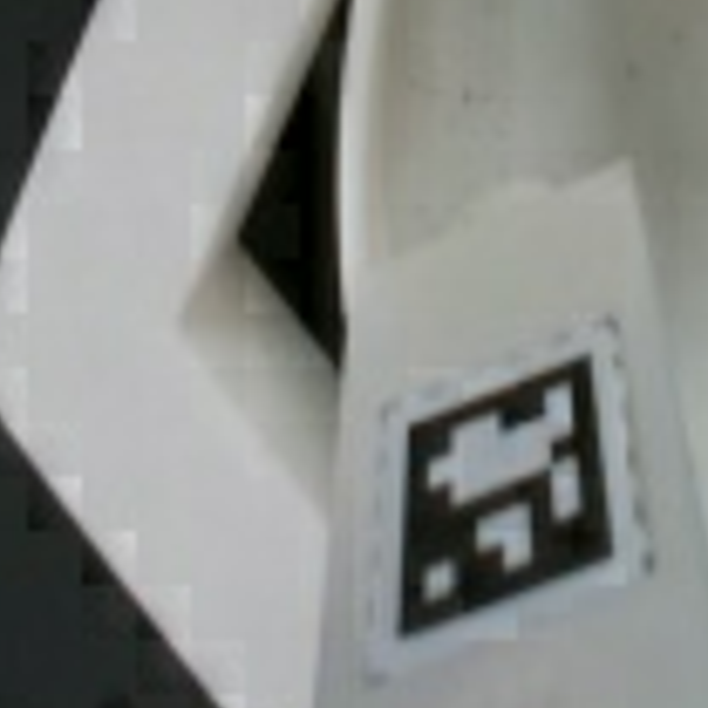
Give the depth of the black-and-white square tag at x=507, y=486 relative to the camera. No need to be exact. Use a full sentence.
From the viewpoint of this photo, the black-and-white square tag at x=507, y=486 is 10 cm away.
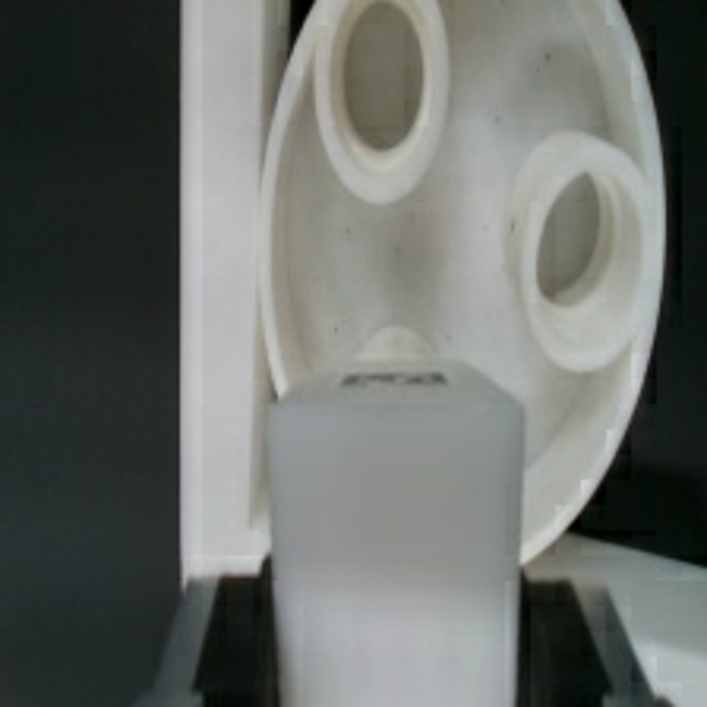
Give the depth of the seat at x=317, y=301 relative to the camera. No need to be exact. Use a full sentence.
From the viewpoint of this photo, the seat at x=317, y=301 is 15 cm away.
